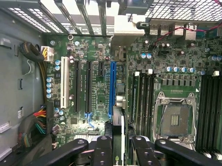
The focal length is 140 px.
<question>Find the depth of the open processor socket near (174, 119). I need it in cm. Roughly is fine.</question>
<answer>25 cm</answer>
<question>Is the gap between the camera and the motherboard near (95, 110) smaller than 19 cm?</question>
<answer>No</answer>
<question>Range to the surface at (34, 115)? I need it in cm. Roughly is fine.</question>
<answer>19 cm</answer>
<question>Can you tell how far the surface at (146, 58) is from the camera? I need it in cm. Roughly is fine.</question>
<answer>24 cm</answer>
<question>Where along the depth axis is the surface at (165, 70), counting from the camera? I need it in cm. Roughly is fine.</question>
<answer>24 cm</answer>
